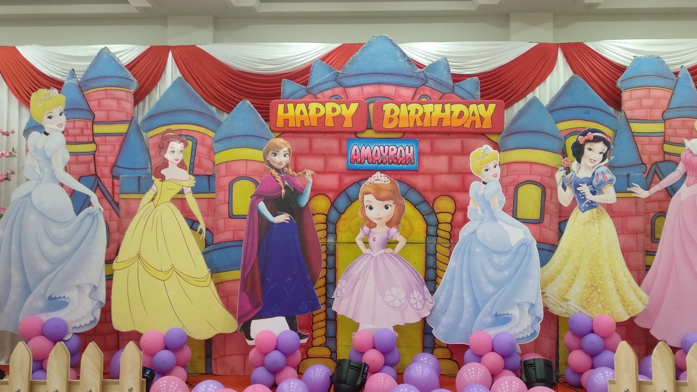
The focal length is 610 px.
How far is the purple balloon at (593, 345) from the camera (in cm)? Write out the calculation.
Opposite edges: (591, 332), (591, 356)
Physical size ≈ 16.4 cm
Size in the image = 356 − 332 = 24 px
Distance from the camera = focal length × physical size / size in the image = 610 × 16.4 / 24 = 416.8 cm
